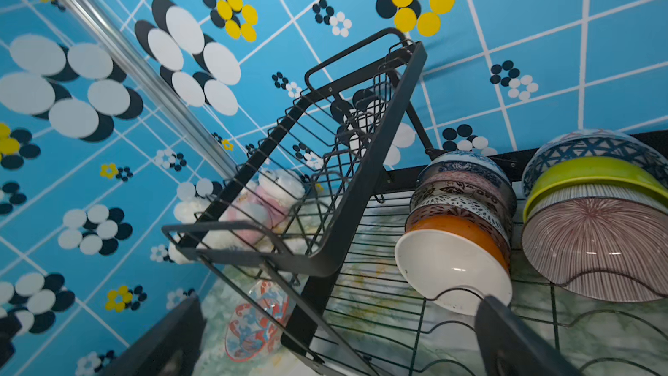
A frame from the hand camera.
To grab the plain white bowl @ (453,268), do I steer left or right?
Right, no doubt.
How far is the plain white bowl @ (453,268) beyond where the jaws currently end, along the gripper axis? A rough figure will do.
Close to 7 inches.
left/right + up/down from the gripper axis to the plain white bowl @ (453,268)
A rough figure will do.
Move 6 inches to the right and 7 inches down.
